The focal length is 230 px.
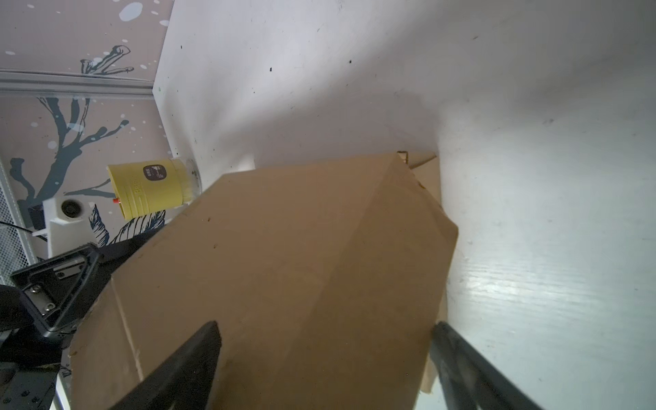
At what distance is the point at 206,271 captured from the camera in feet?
0.50

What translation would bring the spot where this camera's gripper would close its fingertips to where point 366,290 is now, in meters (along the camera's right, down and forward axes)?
(0.019, -0.014, 0.008)

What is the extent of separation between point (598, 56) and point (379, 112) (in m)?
0.12

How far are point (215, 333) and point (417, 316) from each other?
85 mm

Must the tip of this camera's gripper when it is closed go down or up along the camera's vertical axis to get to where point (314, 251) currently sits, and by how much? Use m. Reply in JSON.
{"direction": "up", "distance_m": 0.026}

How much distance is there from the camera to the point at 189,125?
0.53m

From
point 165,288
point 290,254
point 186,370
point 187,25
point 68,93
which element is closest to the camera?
point 186,370

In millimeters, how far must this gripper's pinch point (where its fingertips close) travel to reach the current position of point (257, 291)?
42

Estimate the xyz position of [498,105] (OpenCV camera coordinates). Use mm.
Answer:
(106, -56, 142)

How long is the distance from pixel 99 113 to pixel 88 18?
0.26m

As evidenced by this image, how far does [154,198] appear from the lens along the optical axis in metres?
0.50

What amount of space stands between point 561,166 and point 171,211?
87.2cm

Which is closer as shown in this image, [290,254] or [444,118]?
[290,254]

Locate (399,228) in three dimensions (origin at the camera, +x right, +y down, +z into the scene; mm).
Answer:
(39, 13, 124)

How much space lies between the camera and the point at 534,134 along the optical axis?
13.4 cm

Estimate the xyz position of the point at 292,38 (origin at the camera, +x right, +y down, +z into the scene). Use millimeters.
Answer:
(-37, -163, 247)

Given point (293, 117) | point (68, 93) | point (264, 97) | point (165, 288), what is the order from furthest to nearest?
point (68, 93)
point (264, 97)
point (293, 117)
point (165, 288)

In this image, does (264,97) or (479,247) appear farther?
(264,97)

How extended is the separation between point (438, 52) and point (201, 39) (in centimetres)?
40.5

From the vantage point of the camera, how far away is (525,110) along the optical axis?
0.13 metres

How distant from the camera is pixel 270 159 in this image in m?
0.33

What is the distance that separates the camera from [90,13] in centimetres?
45.9

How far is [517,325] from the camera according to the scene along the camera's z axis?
165mm

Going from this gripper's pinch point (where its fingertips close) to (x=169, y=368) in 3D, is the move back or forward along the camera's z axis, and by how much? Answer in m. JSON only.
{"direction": "back", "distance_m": 0.026}

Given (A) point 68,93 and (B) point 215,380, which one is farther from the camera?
(A) point 68,93

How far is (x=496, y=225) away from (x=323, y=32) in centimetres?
21.2

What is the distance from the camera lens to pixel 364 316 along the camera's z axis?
9.6 centimetres
